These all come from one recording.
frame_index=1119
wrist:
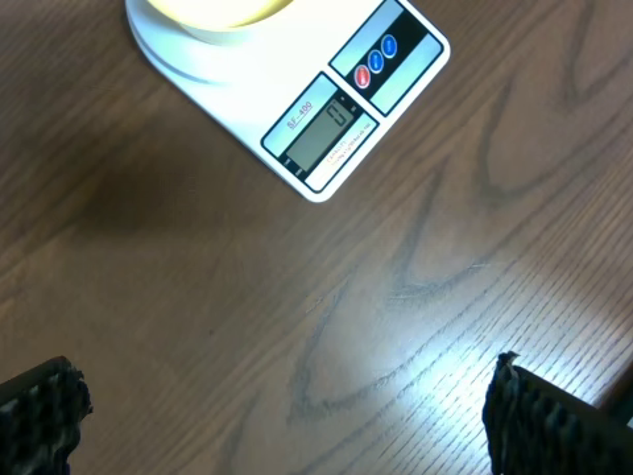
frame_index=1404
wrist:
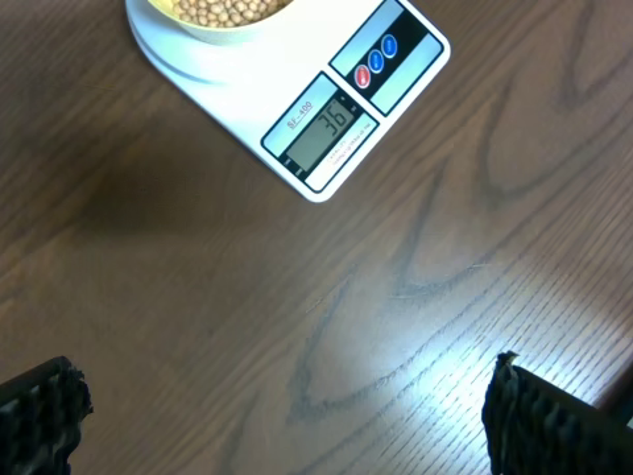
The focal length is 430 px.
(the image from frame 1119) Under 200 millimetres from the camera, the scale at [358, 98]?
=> no
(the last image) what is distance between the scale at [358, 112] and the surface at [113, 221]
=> around 193 millimetres
